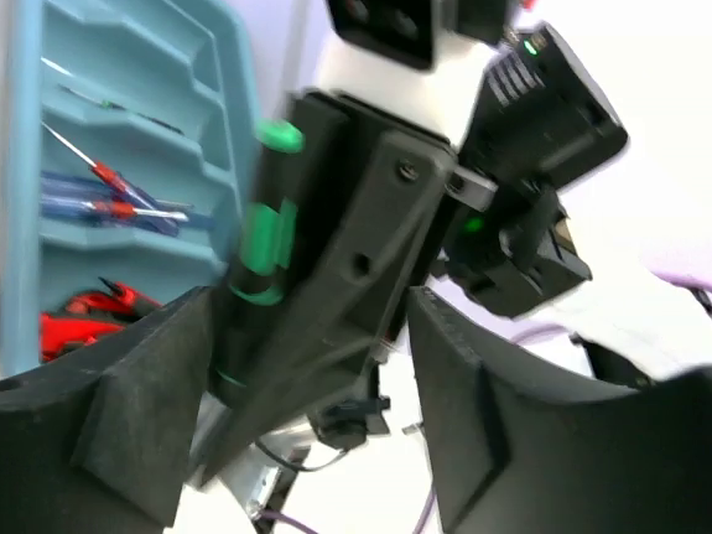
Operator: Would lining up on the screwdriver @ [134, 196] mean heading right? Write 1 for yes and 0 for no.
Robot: 0
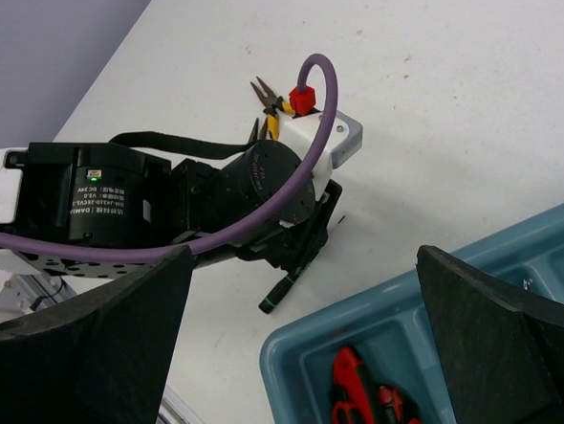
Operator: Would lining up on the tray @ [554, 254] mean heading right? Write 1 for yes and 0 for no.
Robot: 1
